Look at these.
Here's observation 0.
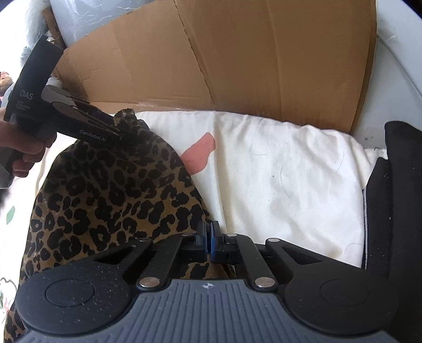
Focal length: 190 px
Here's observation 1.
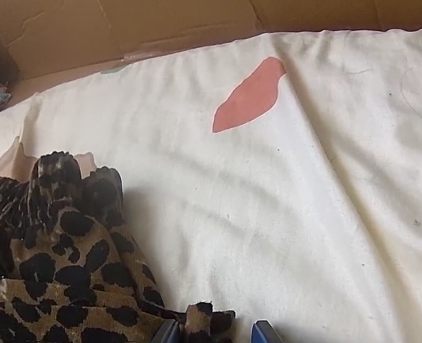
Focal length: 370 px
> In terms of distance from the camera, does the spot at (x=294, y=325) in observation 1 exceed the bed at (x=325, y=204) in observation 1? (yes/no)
no
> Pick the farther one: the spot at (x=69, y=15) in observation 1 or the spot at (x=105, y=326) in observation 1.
spot at (x=69, y=15) in observation 1
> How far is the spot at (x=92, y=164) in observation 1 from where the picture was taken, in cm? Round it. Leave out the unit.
29
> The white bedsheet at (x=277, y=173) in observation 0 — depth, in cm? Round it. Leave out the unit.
20
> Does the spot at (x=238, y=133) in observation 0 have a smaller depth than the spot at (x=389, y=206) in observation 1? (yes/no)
no
